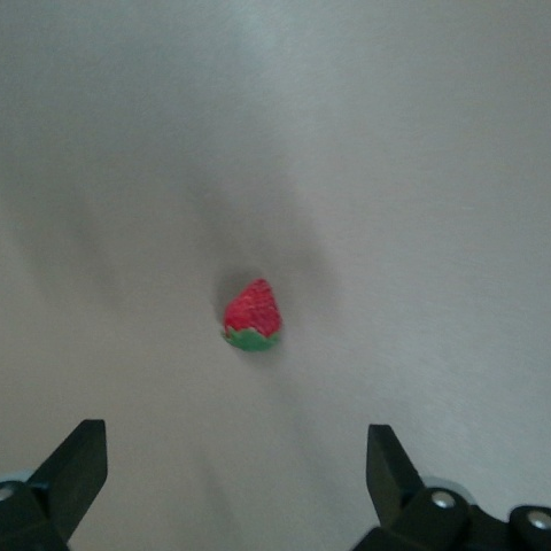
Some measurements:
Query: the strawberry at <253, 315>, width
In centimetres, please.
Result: That'd be about 3.1 cm.
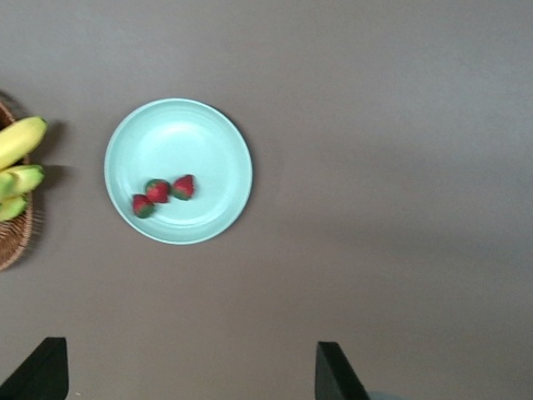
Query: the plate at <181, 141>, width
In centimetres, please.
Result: That'd be about 20.4 cm.
